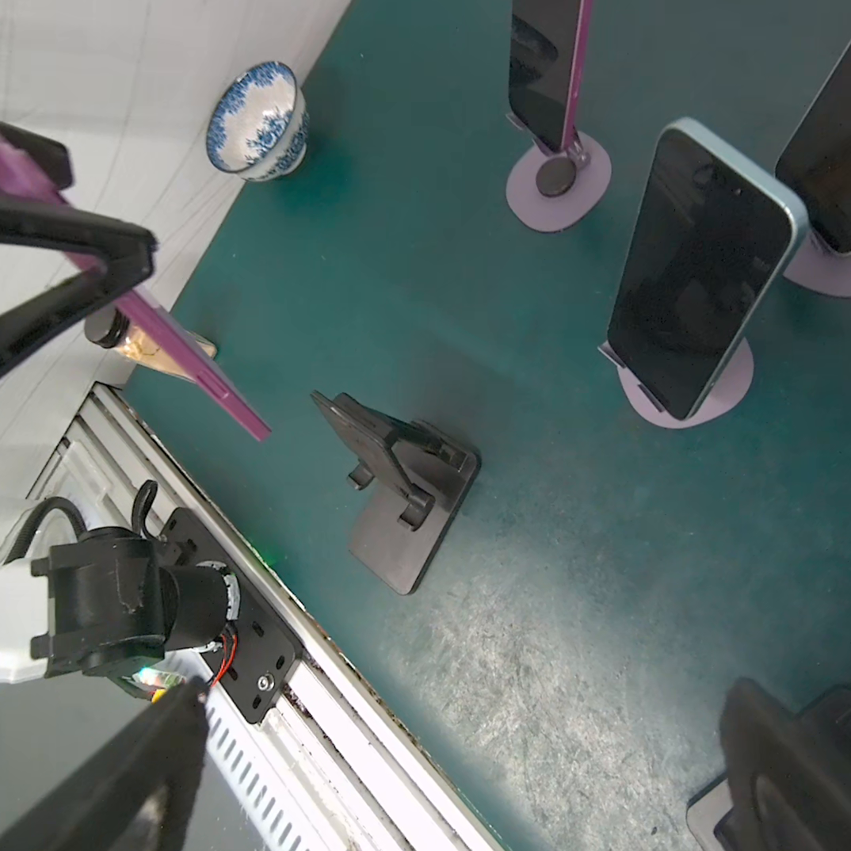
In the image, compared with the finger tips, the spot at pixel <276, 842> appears lower.
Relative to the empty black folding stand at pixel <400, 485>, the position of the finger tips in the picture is lower.
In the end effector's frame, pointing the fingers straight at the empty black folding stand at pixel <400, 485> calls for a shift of 3.9 cm to the left and 11.1 cm down.
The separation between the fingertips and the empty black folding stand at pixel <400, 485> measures 26.2 cm.
